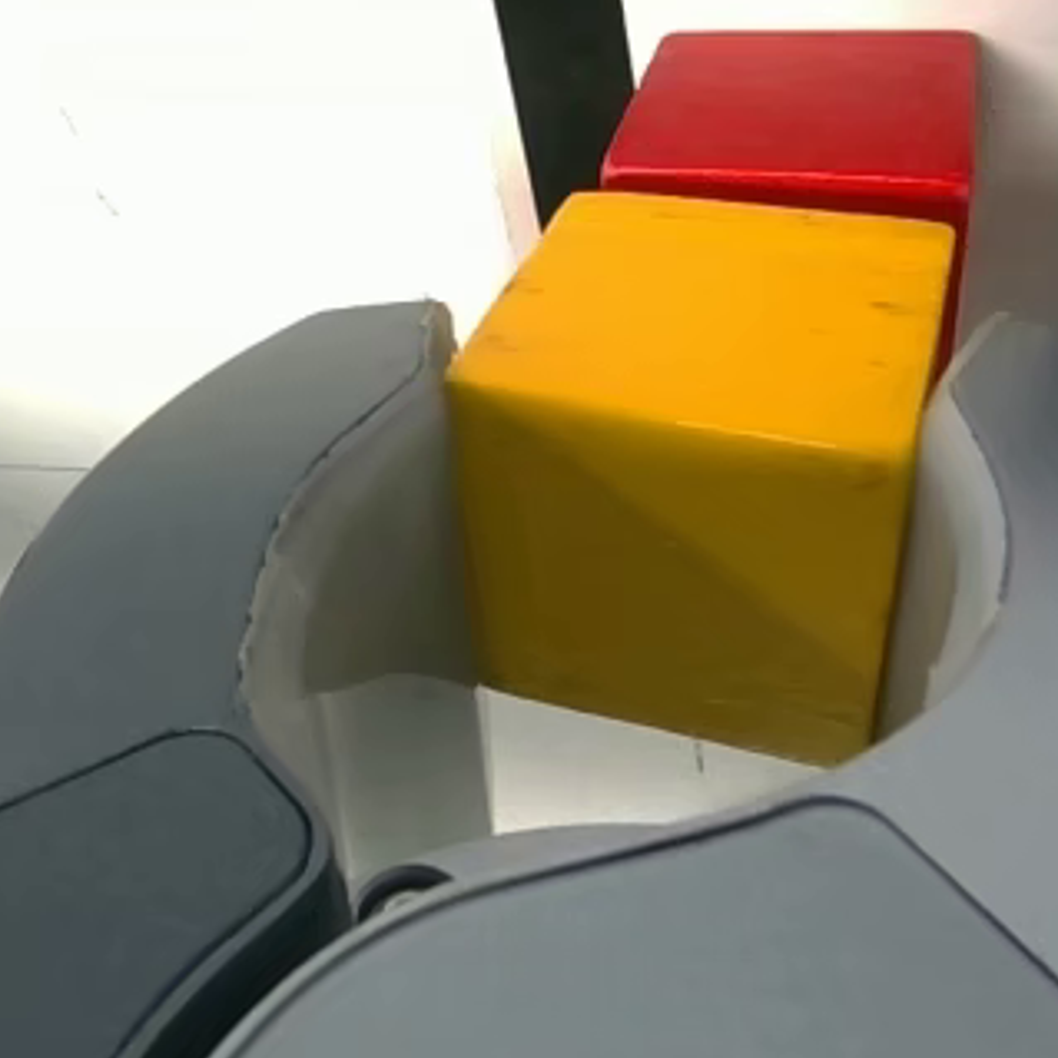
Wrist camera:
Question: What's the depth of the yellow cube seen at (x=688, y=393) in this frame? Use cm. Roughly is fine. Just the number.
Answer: 10

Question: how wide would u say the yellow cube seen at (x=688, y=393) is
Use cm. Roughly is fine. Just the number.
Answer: 4

